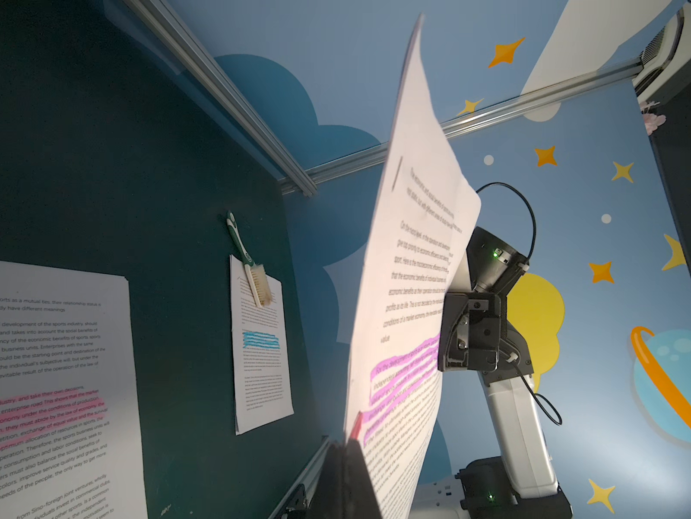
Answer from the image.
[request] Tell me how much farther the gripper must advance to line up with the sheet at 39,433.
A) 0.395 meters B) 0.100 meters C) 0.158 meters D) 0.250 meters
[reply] B)
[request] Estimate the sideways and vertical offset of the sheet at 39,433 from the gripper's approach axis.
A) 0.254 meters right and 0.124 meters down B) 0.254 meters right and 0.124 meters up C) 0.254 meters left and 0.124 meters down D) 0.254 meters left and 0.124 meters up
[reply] C)
